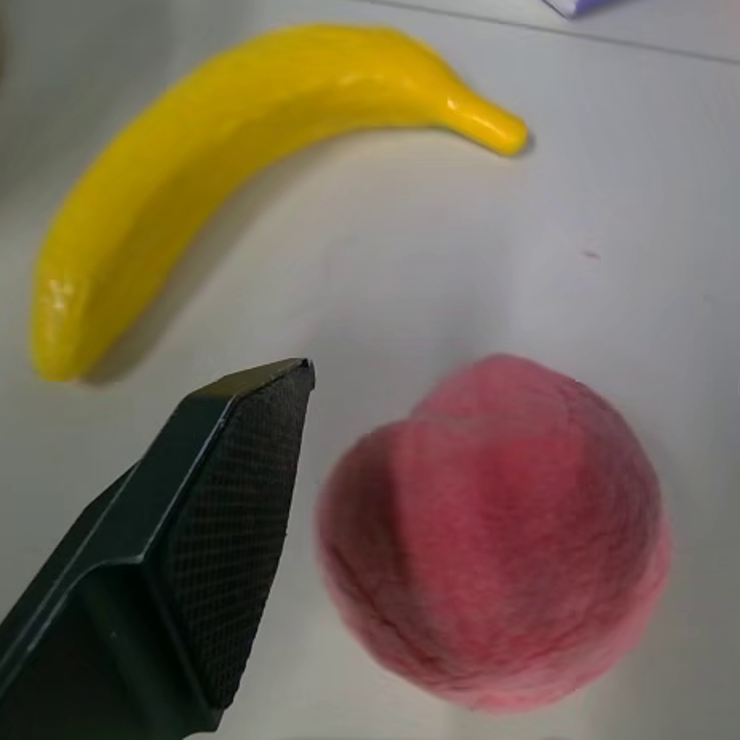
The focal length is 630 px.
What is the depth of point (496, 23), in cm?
25.6
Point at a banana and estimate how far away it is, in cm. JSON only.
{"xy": [301, 85], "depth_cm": 18.0}
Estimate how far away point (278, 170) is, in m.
0.204
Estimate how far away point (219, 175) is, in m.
0.174
